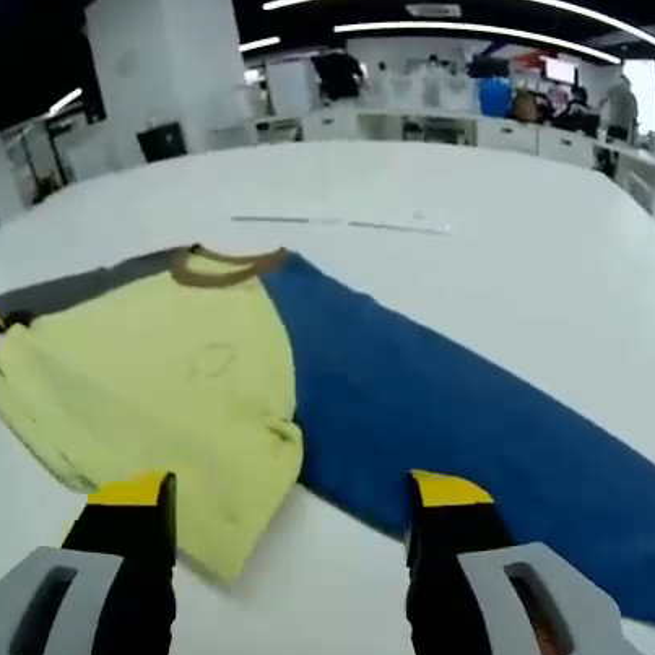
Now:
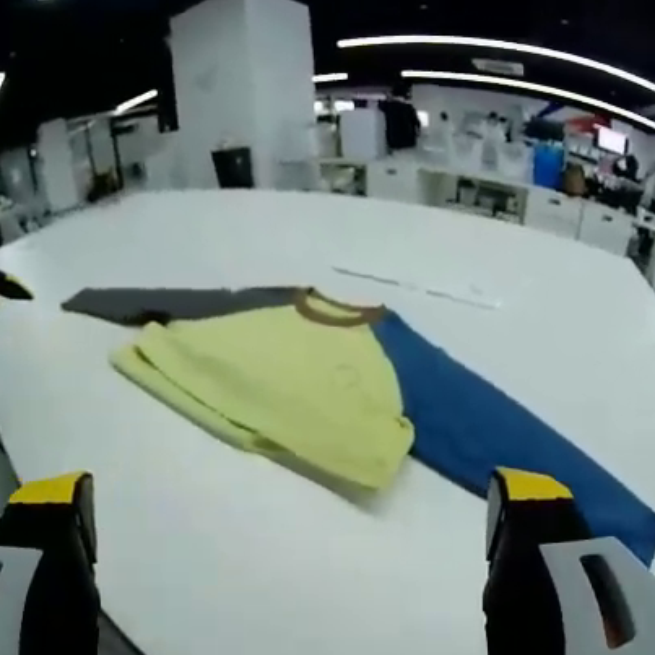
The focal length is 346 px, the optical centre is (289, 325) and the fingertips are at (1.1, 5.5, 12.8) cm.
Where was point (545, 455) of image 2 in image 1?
[532, 439]
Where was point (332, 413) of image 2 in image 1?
[176, 424]
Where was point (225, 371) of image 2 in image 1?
[63, 377]
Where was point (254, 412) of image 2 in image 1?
[79, 435]
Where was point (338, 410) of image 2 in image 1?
[187, 418]
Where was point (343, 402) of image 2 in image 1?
[203, 403]
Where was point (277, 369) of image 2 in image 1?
[124, 362]
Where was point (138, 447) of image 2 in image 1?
out of view
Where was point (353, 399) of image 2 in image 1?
[219, 395]
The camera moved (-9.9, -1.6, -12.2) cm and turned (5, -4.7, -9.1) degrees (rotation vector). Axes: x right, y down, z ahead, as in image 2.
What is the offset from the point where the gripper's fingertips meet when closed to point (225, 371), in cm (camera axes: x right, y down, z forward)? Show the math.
Same point in image 1: (63, 377)
Lens distortion: too large to triangulate
Estimated depth ≈ 37.2 cm
Right of the camera = (x - centre x) * depth / focal length = (225 - 289) * 37.2 / 346 = -6.9 cm
Down from the camera = (y - centre y) * depth / focal length = (371 - 325) * 37.2 / 346 = 4.9 cm
From the fingertips = (right, down, depth) - fingertips = (-6.9, 4.9, 37.2) - (1.1, 5.5, 12.8) = (-8.0, -0.6, 24.4) cm
Would the fingertips close on that exact spot? no
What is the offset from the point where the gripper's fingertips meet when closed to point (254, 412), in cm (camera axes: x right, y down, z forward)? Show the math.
Same point in image 1: (79, 435)
Lens distortion: too large to triangulate
Estimated depth ≈ 31.8 cm
Right of the camera = (x - centre x) * depth / focal length = (254 - 289) * 31.8 / 346 = -3.2 cm
Down from the camera = (y - centre y) * depth / focal length = (412 - 325) * 31.8 / 346 = 8.0 cm
From the fingertips = (right, down, depth) - fingertips = (-3.2, 8.0, 31.8) - (1.1, 5.5, 12.8) = (-4.3, 2.5, 19.0) cm
Would the fingertips close on that exact spot? no
